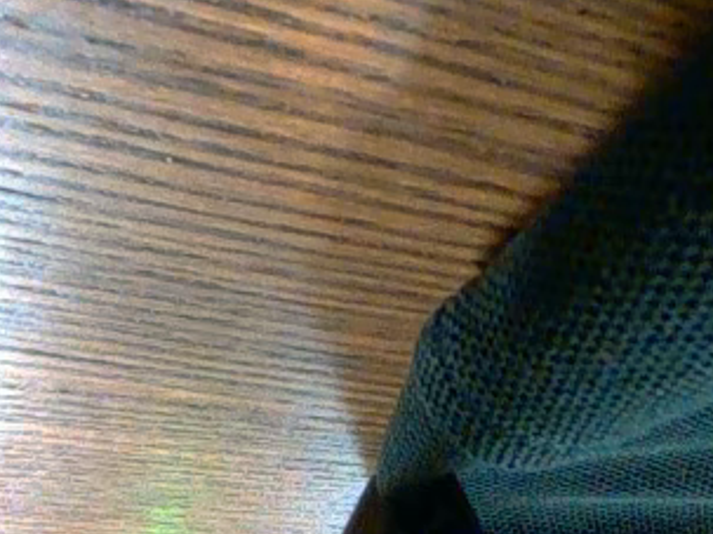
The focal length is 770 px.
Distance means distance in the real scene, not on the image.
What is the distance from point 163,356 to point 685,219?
0.166 feet

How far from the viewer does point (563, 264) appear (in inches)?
2.55

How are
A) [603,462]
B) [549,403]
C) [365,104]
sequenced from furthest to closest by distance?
[603,462] → [549,403] → [365,104]

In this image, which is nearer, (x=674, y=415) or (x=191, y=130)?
(x=191, y=130)

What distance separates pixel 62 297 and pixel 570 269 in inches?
1.78

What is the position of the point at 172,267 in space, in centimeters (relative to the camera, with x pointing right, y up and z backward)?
(-1.6, 0.0, -6.8)

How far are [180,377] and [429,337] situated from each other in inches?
1.03

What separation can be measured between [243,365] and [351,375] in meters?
0.01

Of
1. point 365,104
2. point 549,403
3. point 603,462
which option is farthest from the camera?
point 603,462

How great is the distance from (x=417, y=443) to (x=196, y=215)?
0.04m

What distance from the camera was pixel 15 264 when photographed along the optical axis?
0.07m

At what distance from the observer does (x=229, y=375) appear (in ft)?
0.26

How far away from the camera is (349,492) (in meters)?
0.10

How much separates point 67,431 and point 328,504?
0.113ft

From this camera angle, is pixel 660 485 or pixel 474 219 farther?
pixel 660 485

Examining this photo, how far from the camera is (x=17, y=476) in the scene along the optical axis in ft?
0.32

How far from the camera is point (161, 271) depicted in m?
0.07

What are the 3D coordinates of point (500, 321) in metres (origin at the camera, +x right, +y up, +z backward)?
(0.013, -0.005, -0.070)

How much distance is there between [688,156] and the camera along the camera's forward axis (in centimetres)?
5.6

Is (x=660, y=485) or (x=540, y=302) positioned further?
(x=660, y=485)

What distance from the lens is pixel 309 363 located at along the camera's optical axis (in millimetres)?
78

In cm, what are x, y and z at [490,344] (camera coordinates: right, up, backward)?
(1.3, -0.7, -7.2)

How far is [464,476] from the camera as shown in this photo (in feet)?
0.29
